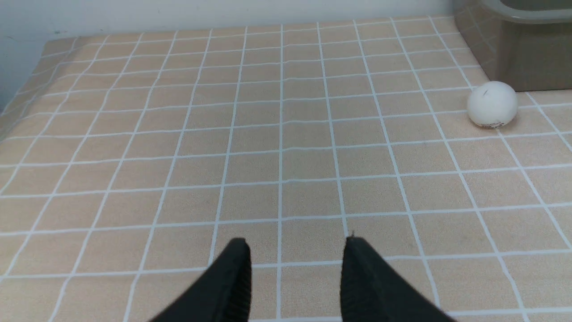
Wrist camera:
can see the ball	Yes.
